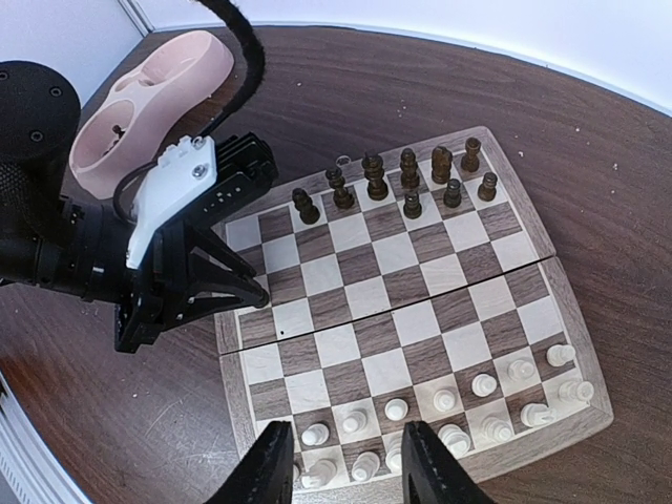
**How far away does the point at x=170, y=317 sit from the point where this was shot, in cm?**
About 20.1 cm

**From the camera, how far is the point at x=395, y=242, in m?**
About 0.285 m

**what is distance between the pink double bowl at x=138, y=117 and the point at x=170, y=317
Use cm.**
About 33.2 cm

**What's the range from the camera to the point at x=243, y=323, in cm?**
About 28.3 cm

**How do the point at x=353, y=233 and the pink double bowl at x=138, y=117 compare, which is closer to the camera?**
The point at x=353, y=233

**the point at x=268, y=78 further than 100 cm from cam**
No

